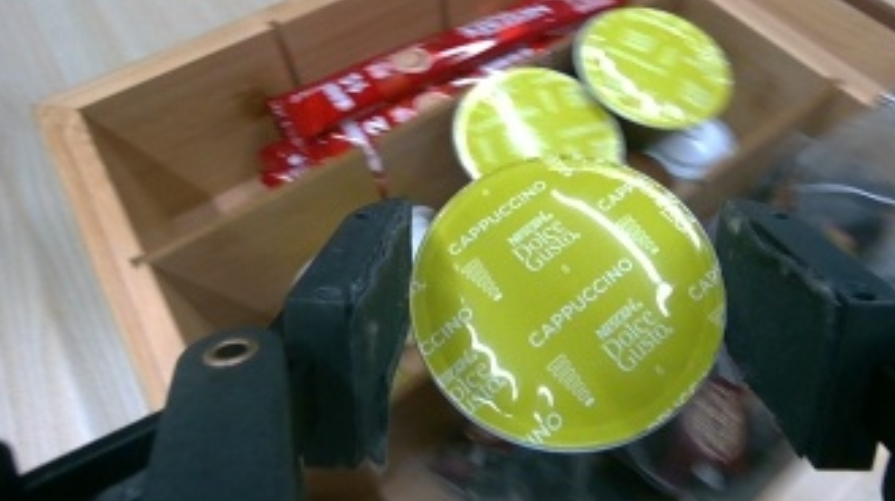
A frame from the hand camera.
To grasp the yellow-green Dolce Gusto capsule at (x=570, y=288), the gripper must open about 4.7 cm.
The depth of the yellow cappuccino capsule at (x=530, y=115) is 18.7 cm.
